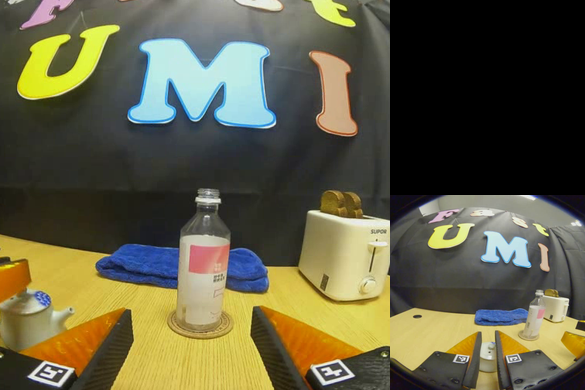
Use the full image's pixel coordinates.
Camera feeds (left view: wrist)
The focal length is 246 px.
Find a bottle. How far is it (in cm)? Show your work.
Position in the image: (204, 270)
Edges: (179, 258), (227, 261)
Size in the image = √((227 - 179)² + (261 - 258)²) = 48 px
True size ≈ 5.1 cm
Distance = focal length × true size / size in the image = 246 × 5.1 / 48 = 26.1 cm
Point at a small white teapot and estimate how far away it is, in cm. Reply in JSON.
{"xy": [28, 318], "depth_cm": 16.4}
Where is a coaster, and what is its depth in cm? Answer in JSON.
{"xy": [201, 333], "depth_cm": 26.1}
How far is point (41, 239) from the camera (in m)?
0.583
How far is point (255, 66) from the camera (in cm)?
51.7
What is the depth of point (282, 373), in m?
0.077
